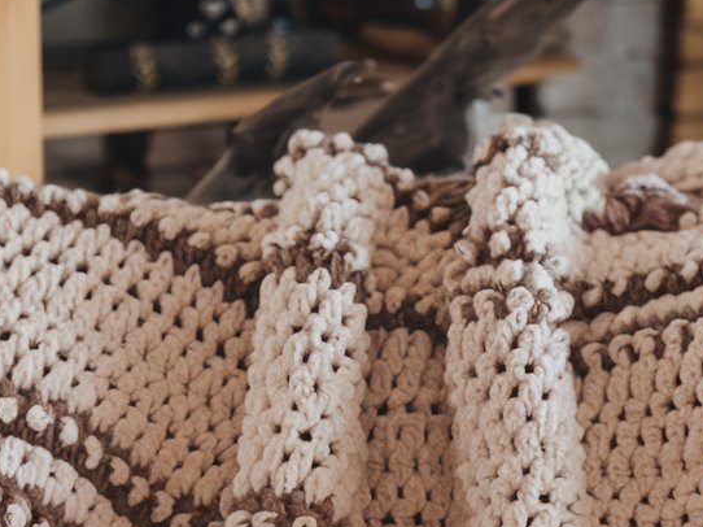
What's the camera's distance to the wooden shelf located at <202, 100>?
Approx. 9.3 feet

